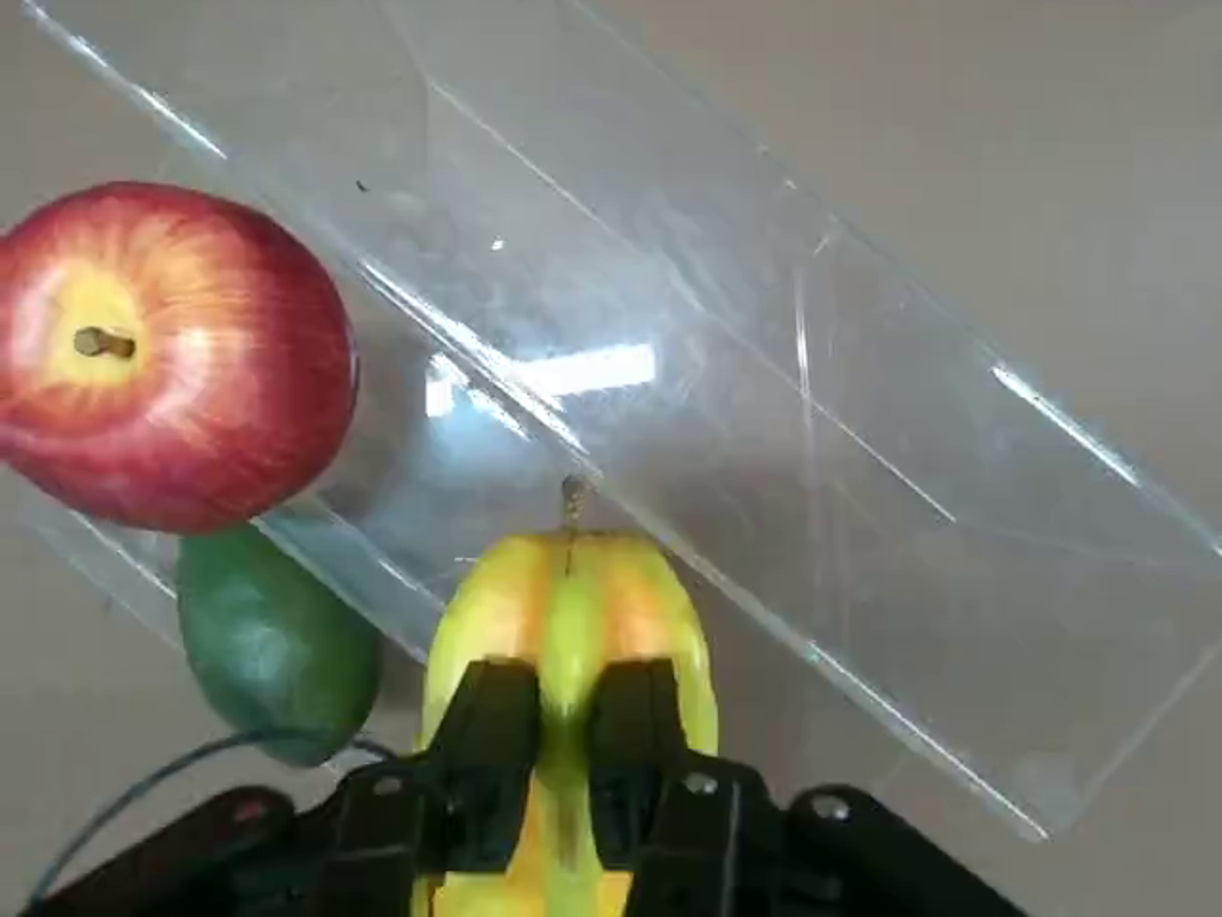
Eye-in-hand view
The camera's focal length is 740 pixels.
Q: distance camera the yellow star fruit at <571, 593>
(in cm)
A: That's 14.8 cm.
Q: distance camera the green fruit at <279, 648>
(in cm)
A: That's 22.6 cm.
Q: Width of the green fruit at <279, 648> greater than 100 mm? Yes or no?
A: No.
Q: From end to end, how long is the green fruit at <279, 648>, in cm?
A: Roughly 7.9 cm.
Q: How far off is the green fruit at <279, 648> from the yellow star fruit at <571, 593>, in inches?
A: Around 5.0 in, point to point.
